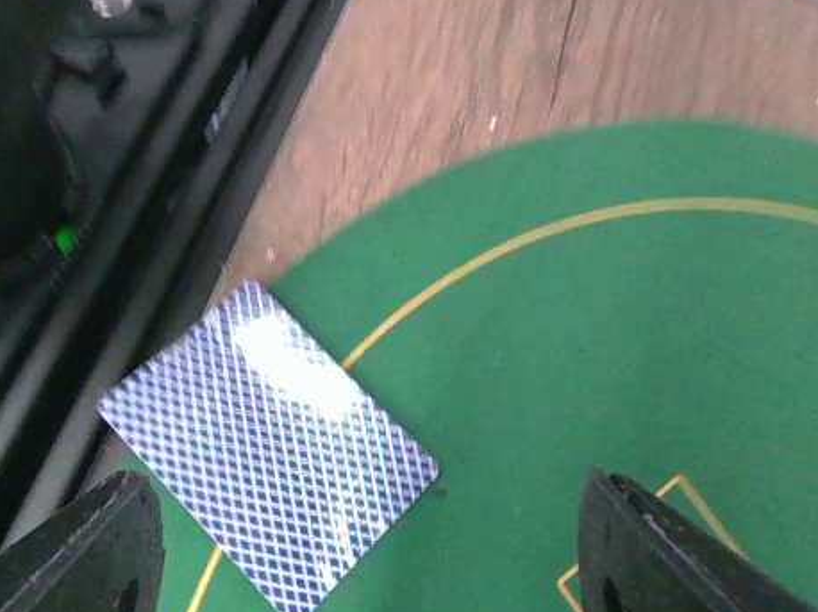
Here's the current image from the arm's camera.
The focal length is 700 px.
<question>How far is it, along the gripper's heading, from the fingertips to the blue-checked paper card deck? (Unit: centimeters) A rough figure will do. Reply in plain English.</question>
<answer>About 10 centimetres.</answer>
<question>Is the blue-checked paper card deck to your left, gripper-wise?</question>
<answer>Yes.</answer>
